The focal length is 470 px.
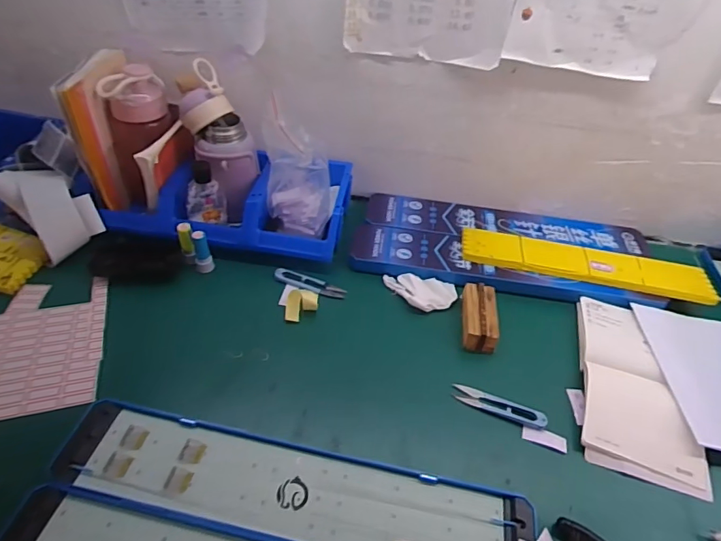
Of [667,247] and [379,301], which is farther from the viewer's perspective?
[667,247]

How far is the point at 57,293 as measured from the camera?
638mm

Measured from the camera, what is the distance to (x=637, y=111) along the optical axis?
2.132 ft

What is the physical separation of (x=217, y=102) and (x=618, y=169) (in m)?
0.601

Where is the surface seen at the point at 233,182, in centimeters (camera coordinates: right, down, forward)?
(-18.4, -12.8, 67.6)

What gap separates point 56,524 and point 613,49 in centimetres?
80.2

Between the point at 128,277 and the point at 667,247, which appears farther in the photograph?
the point at 667,247

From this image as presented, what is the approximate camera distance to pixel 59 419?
1.659 feet

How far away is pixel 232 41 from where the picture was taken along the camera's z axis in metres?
0.642

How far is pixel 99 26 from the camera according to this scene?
65.6 centimetres

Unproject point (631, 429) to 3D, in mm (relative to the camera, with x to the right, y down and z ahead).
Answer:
(297, 174, 515)

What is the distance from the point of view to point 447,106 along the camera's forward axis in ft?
2.202

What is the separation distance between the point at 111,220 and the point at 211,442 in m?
0.375

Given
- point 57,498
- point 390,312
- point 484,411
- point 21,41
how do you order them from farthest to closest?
point 21,41 → point 390,312 → point 484,411 → point 57,498

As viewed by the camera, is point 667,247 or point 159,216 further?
point 667,247

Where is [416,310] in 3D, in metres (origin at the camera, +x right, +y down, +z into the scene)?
(0.076, 0.054, 0.631)

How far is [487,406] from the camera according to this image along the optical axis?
0.532 meters

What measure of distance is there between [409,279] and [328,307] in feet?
0.405

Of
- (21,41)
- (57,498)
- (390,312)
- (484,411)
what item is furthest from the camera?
(21,41)

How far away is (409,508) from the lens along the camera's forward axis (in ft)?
1.450

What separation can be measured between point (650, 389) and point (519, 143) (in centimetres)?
37.7

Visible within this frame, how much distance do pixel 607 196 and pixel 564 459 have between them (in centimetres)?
44.5

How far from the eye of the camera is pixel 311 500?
44.3 cm
